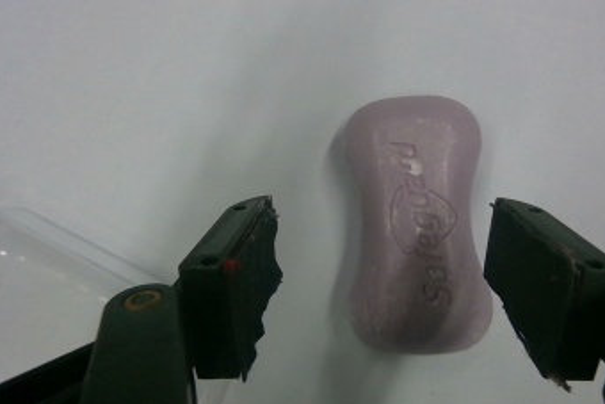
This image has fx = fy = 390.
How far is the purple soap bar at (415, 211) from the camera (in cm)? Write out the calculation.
True size ≈ 8.9 cm
Endpoints: (410, 96), (423, 352)
Apparent size = √((423 - 410)² + (352 - 96)²) = 256 px
Distance from the camera = focal length · true size / apparent size = 390 · 8.9 / 256 = 13.6 cm
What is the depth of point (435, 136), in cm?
13.0
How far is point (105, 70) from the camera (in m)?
0.176
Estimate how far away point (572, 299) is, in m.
0.070
